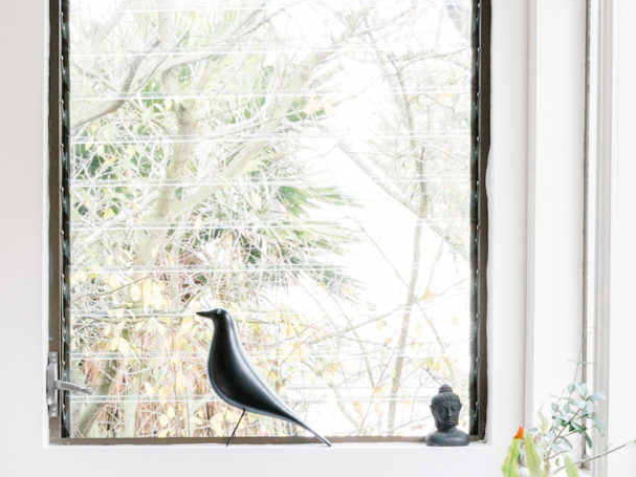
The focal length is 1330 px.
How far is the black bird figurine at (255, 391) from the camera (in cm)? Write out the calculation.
Edge pixels: (220, 307), (328, 445)
True size: about 37.9 cm
Size in pixels = sqrt((328 - 220)^2 + (445 - 307)^2) = 175 px
Distance from the camera = focal length * true size / size in pixels = 1330 * 37.9 / 175 = 288.0 cm
